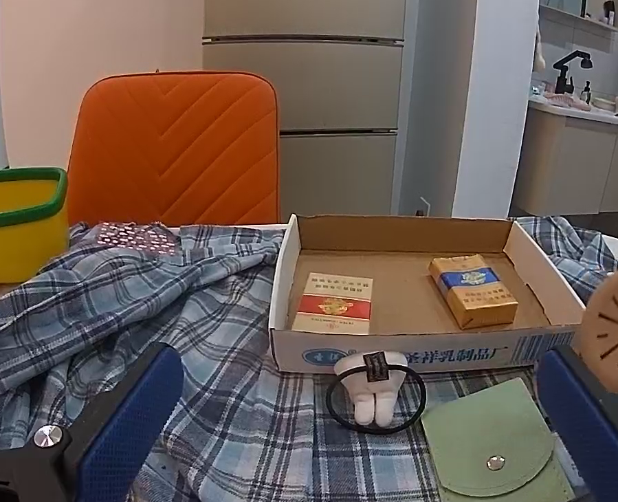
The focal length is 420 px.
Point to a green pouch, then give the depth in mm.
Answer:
(493, 443), 215 mm

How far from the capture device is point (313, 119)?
1047 millimetres

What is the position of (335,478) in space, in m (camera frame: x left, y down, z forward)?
(-0.012, 0.129, 0.214)

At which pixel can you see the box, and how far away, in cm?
(410, 347), 27.2 cm

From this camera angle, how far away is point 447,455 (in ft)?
0.708

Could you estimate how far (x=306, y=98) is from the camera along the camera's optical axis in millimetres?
1021

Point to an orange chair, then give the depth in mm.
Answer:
(177, 150), 571 mm

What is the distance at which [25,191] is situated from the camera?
39.1 centimetres

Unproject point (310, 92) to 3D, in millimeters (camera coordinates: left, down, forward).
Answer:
(2, -398, 1014)

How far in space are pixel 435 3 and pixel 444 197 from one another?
0.708 meters

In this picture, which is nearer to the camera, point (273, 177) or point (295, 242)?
point (295, 242)

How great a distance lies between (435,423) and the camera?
236 millimetres

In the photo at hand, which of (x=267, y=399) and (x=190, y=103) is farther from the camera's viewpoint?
(x=190, y=103)

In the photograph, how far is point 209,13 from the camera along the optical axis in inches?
34.92

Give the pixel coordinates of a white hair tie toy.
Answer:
[376,384]

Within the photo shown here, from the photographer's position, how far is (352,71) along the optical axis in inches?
39.52

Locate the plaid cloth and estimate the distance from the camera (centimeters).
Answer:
(84, 350), 27.5 centimeters

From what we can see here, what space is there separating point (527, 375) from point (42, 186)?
0.500 m

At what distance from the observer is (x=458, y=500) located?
0.191m

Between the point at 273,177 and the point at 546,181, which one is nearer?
the point at 273,177

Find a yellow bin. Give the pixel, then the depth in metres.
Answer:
[8, 230], 0.324 metres

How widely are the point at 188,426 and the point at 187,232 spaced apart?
271mm

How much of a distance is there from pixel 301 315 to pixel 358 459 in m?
0.117
